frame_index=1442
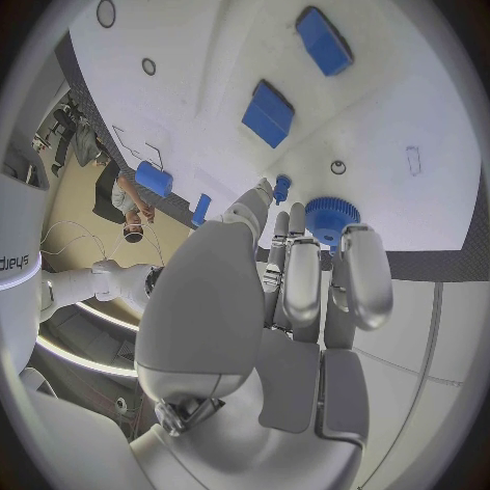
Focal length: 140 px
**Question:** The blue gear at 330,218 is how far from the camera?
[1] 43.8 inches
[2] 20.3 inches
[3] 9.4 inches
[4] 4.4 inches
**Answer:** 4

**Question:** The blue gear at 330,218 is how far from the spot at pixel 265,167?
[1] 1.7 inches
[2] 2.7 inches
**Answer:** 2

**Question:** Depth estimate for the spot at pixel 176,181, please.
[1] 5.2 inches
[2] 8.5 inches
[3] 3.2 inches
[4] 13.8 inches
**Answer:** 2

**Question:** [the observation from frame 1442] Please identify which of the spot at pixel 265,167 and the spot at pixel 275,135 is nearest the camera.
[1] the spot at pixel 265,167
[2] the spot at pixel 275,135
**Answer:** 2

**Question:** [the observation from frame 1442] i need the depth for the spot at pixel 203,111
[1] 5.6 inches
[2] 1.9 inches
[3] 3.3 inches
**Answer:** 3

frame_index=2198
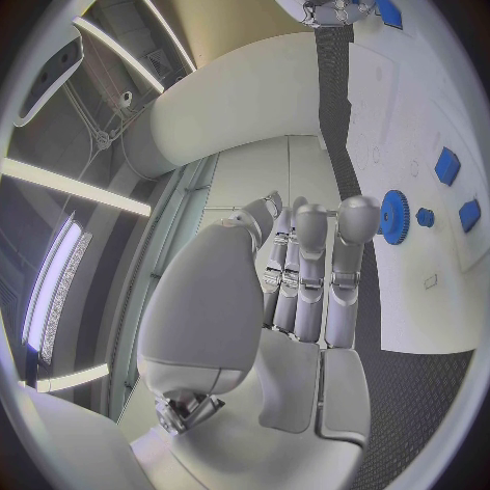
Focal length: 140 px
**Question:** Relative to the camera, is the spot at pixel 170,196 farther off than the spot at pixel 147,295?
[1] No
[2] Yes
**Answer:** 2

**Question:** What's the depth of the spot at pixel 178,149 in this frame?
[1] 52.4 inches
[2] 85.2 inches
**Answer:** 1

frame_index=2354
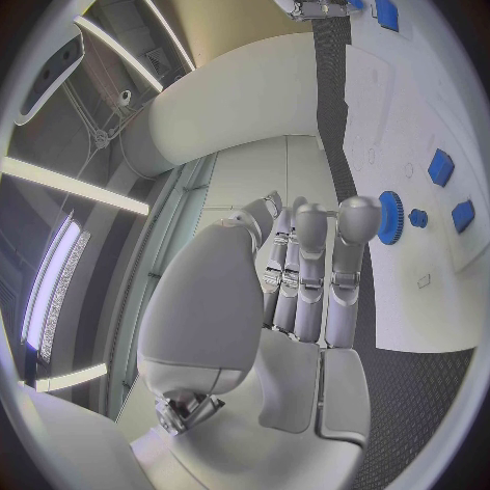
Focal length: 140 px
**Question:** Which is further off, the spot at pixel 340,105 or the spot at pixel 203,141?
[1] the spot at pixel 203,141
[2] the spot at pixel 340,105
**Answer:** 1

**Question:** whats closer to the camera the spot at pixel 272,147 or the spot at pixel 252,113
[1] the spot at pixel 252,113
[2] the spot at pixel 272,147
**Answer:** 1

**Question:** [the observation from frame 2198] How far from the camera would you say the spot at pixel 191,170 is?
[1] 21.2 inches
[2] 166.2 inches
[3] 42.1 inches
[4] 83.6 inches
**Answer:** 4

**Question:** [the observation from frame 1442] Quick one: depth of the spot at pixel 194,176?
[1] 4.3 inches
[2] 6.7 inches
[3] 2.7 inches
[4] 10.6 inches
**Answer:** 2

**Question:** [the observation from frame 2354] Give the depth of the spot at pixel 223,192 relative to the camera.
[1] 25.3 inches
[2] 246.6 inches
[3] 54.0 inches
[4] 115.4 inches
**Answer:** 3

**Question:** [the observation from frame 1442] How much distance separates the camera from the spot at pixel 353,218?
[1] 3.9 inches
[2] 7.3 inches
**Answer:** 1

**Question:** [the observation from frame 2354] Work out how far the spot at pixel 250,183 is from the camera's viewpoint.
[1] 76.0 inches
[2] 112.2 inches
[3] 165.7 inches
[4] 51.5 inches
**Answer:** 4

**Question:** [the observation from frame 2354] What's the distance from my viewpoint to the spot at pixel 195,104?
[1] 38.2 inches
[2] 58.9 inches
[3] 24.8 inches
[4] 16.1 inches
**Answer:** 1

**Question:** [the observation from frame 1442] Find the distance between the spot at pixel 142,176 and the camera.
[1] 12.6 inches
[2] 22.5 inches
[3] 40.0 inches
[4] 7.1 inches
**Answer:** 4

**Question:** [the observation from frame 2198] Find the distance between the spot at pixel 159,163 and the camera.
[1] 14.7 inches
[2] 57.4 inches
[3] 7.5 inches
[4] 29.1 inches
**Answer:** 2

